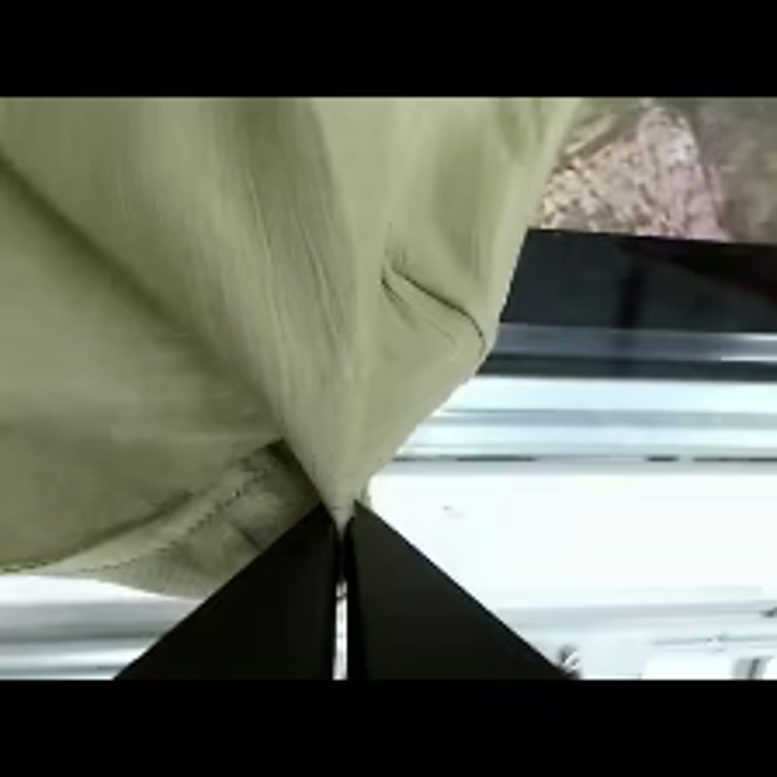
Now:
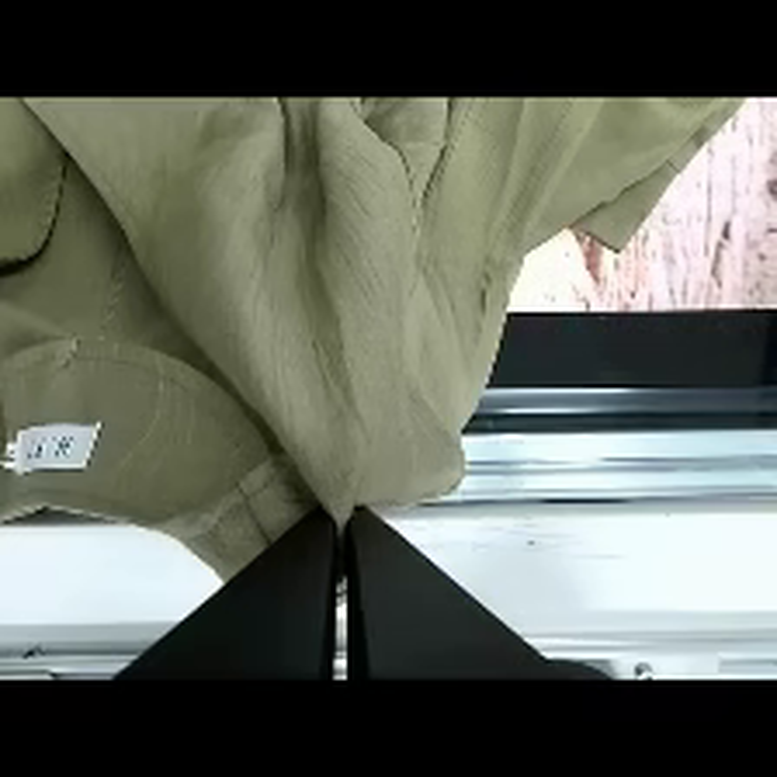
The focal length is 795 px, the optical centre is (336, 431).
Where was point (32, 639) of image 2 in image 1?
out of view
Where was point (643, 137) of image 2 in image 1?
out of view
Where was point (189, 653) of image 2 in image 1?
on the gripper
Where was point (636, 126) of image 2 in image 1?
out of view
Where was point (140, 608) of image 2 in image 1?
out of view
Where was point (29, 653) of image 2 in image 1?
out of view
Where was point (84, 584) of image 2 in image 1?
out of view
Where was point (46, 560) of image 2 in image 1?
out of view
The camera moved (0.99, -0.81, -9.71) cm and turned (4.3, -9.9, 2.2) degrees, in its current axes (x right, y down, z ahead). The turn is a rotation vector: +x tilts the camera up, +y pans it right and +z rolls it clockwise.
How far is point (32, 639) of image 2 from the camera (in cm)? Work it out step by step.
In image 1: out of view, so can't triangulate
Depth by eye: about 46.3 cm
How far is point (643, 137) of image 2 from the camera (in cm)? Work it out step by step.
In image 1: out of view, so can't triangulate
Depth by eye: about 35.4 cm
